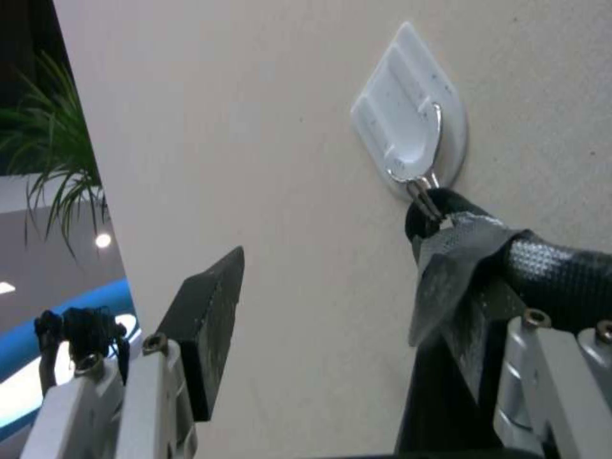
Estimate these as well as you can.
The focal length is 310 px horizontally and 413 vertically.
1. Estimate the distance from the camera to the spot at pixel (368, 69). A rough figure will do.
Approximately 6 in.
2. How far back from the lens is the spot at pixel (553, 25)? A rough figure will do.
Approximately 4 in.
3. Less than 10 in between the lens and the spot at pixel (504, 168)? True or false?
True.
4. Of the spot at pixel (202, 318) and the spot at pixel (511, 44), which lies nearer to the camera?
The spot at pixel (202, 318).
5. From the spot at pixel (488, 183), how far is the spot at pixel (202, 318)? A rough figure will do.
Approximately 4 in.
